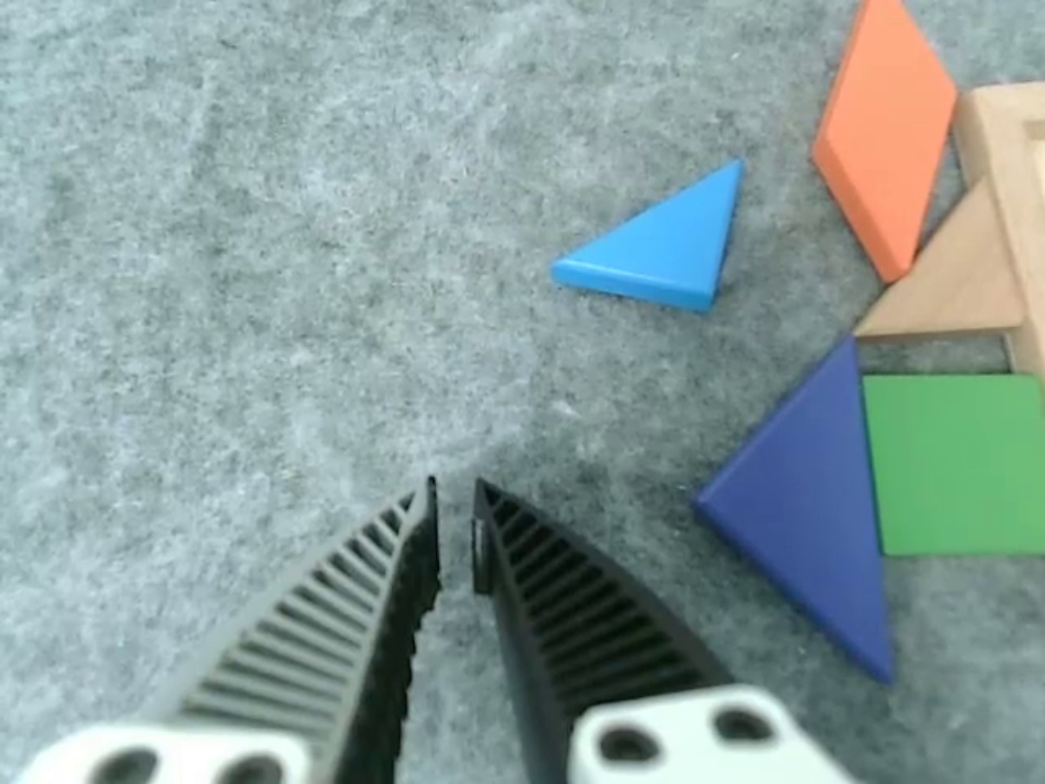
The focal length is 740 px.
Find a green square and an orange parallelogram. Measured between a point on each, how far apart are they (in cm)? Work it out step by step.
Green square: pixel (956, 463), depth ≈ 14.9 cm
Orange parallelogram: pixel (885, 128), depth ≈ 16.1 cm
Offset across the image ≈ 7.1 cm
Depth offset = 16.1 − 14.9 = 1.2 cm
Total distance = √(offset across the image² + depth offset²) = √(7.1² + 1.2²) = 7.2 cm
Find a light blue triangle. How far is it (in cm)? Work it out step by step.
Pixel: (662, 253)
Opposite edges: (643, 212), (698, 310)
Size in the image = √((698 − 643)² + (310 − 212)²) = 112 px
True size ≈ 2.4 cm
Distance = focal length × true size ÷ size in the image = 740 × 2.4 ÷ 112 = 15.9 cm
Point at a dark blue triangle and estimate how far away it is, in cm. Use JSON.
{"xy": [812, 498], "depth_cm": 14.4}
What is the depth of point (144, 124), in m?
0.171
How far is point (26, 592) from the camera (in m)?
0.154
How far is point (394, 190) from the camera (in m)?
0.168
